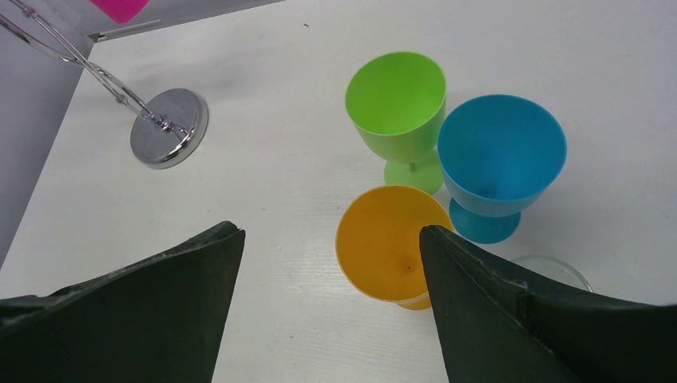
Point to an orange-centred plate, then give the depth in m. No orange-centred plate in this image
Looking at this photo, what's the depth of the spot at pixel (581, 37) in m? 0.422 meters
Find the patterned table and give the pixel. Not in view
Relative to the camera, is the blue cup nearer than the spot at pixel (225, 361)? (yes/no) Yes
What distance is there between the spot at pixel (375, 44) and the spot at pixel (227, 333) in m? 0.454 meters
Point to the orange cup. (391, 239)
